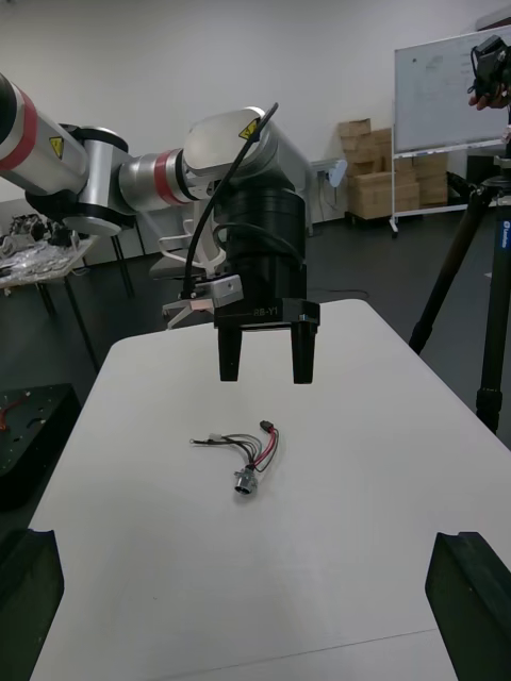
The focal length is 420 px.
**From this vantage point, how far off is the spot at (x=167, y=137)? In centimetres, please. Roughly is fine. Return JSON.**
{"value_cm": 438}

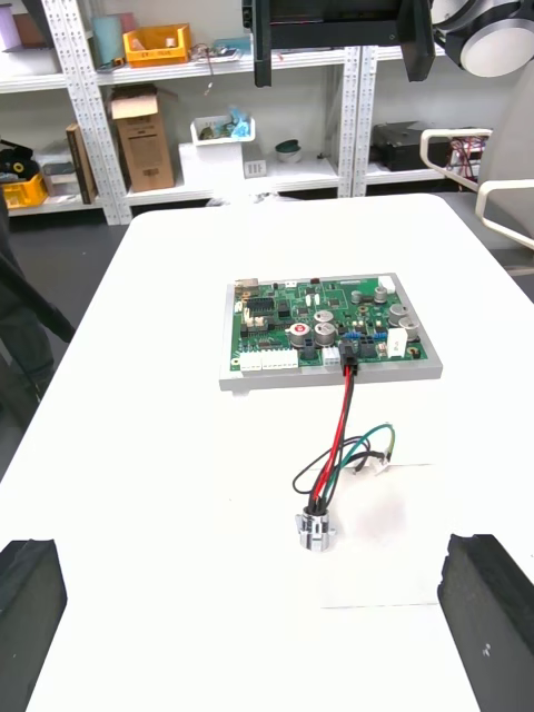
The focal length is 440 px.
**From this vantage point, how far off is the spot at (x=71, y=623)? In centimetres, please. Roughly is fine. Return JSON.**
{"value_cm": 38}

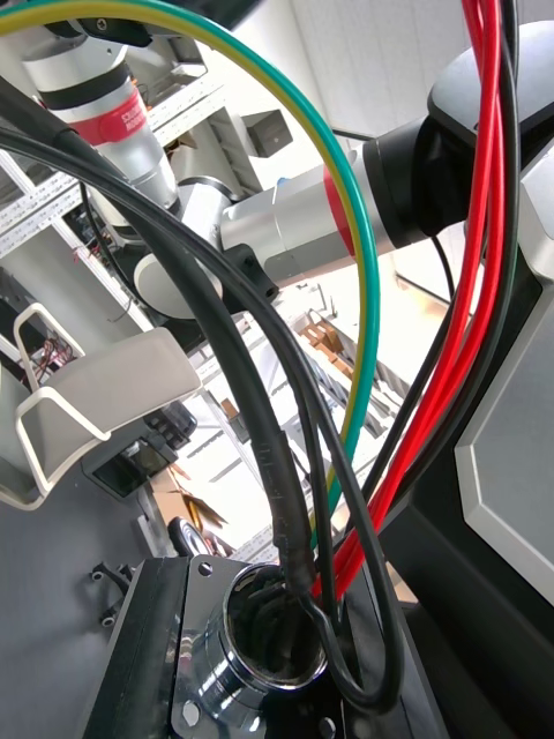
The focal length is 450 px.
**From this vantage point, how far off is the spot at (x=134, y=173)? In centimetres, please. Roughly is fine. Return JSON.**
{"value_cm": 35}

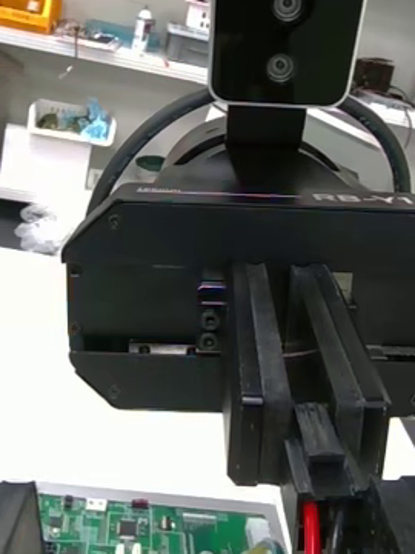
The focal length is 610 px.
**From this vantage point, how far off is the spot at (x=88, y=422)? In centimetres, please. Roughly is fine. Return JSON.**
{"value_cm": 67}

